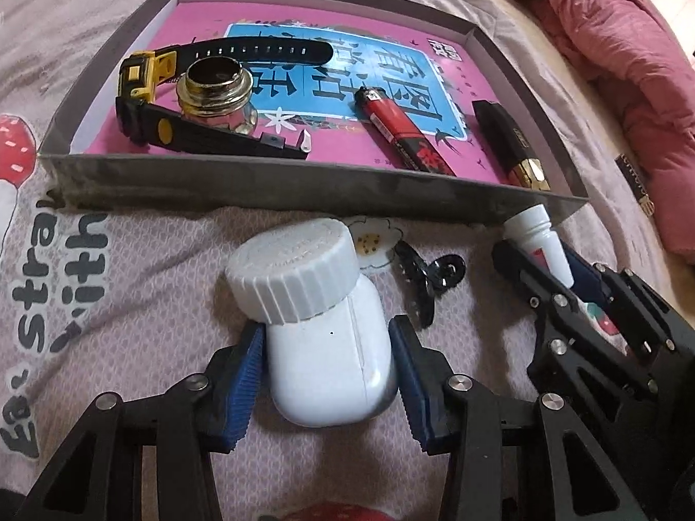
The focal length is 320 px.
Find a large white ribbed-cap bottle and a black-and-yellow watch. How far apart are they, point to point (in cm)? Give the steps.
Large white ribbed-cap bottle: pixel (327, 349), depth ≈ 9.7 cm
Black-and-yellow watch: pixel (152, 92), depth ≈ 11.3 cm
Difference in the image plane ≈ 12.7 cm
Depth difference = 11.3 − 9.7 = 1.6 cm
Distance = √(difference in the image plane² + depth difference²) = √(12.7² + 1.6²) = 12.8 cm
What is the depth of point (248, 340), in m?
0.10
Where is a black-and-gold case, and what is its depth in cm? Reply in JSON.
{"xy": [513, 143], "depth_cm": 17.4}
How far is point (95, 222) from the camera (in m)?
0.12
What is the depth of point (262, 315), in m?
0.10
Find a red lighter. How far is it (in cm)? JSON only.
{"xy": [404, 133], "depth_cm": 16.0}
